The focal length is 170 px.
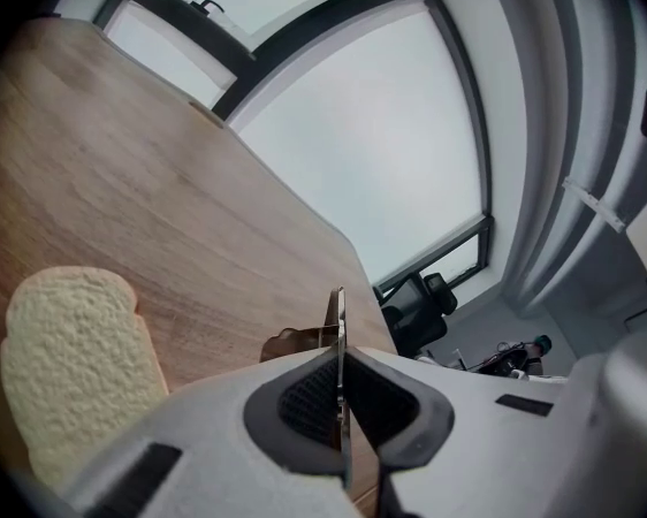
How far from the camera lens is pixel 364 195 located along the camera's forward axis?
984 millimetres

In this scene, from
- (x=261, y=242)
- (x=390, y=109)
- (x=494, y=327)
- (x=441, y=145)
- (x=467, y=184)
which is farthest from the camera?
(x=494, y=327)

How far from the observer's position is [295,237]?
0.366 meters

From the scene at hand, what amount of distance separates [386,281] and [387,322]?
53.5 cm

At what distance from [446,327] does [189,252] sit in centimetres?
139.2

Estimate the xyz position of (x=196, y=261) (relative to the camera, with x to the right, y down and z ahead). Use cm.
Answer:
(-13.1, 0.3, 16.0)

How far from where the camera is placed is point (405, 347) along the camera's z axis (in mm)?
1013

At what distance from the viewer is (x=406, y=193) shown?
1001 mm

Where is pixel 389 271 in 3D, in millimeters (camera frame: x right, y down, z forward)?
(618, 113, 1545)

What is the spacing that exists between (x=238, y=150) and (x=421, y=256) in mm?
1526

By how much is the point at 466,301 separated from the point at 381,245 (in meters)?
1.468

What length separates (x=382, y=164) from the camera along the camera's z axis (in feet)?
2.803

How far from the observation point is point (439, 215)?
3.782 feet

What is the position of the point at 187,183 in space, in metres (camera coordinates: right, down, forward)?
(-0.189, -0.103, 0.199)

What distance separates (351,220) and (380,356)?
3.514ft

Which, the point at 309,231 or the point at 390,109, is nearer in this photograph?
the point at 309,231

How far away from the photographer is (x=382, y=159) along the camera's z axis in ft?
2.744

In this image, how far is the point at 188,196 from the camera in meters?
0.191

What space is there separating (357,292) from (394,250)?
1027mm

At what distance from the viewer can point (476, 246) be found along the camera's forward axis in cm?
143.9

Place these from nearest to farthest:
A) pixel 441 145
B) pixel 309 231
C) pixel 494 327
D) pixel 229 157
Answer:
pixel 229 157, pixel 309 231, pixel 441 145, pixel 494 327

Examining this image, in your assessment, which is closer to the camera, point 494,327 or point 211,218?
point 211,218
